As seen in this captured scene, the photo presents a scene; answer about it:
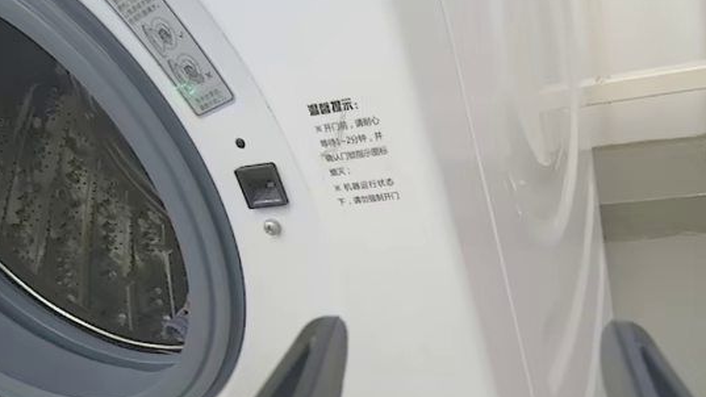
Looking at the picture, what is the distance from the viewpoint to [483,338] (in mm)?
294

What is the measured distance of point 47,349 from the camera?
20.99 inches

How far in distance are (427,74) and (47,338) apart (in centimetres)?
42.7

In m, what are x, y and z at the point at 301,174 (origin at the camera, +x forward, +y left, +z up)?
(0.285, 0.021, 0.010)

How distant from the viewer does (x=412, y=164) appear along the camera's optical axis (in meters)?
0.263

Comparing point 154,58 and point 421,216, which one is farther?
point 154,58

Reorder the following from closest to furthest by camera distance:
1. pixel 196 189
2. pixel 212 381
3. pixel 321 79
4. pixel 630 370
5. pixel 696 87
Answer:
pixel 630 370 → pixel 321 79 → pixel 196 189 → pixel 212 381 → pixel 696 87

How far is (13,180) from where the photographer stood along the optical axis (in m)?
0.582

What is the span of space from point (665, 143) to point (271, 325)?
89.9 cm

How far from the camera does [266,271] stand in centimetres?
34.8

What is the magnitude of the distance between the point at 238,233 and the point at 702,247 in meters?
0.808

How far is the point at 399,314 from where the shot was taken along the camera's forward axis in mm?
301

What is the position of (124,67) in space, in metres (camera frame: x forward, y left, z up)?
(0.323, 0.105, 0.061)

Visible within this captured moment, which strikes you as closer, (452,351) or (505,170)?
(452,351)

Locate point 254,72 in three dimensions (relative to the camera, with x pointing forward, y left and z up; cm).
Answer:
(27.2, 3.9, 5.0)

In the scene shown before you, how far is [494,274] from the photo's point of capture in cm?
31.6

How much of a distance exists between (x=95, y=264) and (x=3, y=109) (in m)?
0.145

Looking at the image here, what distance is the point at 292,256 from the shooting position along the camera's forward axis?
33.5 centimetres

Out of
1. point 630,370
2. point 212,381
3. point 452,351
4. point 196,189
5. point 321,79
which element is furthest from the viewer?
point 212,381

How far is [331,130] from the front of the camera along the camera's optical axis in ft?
0.886

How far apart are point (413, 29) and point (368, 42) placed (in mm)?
19

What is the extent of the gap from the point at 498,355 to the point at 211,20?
0.204 meters
